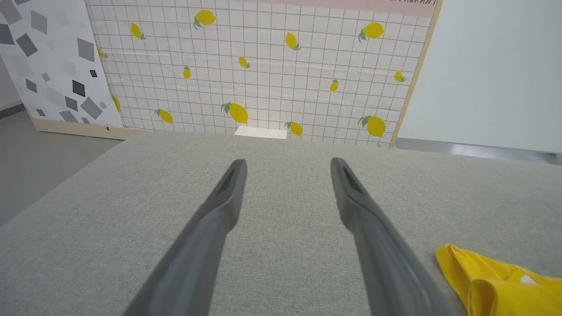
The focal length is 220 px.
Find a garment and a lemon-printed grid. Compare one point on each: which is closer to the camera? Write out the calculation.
Garment: at (500, 290), depth ~ 13.8 cm
Lemon-printed grid: at (149, 84), depth ~ 89.9 cm
Depths: 13.8 < 89.9
Closer to the camera: garment
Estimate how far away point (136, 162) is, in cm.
34.0
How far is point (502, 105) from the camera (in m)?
0.969
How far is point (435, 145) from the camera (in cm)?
110.8
